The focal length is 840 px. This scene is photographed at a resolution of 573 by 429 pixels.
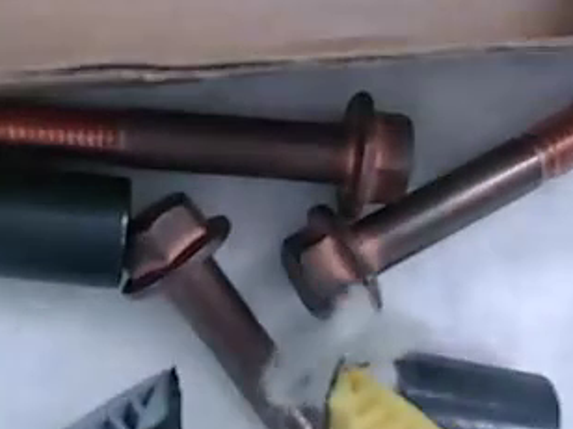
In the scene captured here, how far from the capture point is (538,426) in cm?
15.6

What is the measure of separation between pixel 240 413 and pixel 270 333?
0.056 feet

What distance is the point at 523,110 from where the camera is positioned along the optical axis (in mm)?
173

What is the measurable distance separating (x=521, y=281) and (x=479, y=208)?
2.3 centimetres

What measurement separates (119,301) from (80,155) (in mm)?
29

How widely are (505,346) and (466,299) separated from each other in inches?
0.51

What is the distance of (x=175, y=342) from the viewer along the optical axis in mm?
159

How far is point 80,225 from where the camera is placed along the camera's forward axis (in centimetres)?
13.9

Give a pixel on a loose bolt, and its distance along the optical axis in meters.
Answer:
[222,320], 0.150 meters

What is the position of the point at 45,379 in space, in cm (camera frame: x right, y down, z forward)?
(-4.5, 3.1, 15.4)

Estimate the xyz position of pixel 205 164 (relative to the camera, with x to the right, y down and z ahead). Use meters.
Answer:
(-0.015, -0.009, 0.150)

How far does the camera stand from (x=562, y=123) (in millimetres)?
165

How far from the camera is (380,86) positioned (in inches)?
6.57

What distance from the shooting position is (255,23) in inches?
6.30

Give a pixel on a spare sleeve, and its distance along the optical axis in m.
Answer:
(12, 218), 0.137 m

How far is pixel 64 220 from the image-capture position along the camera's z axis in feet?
0.45
